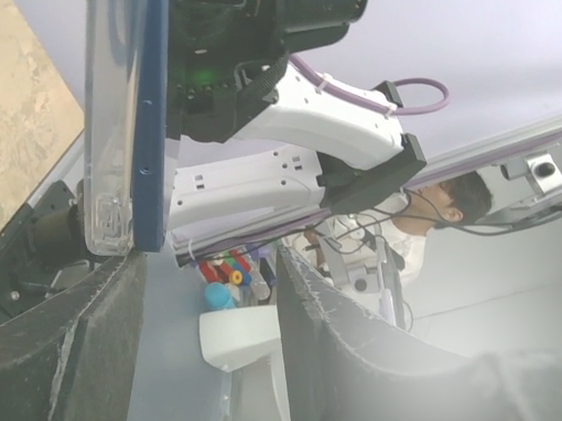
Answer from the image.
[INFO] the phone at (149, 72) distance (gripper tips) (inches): 2.9
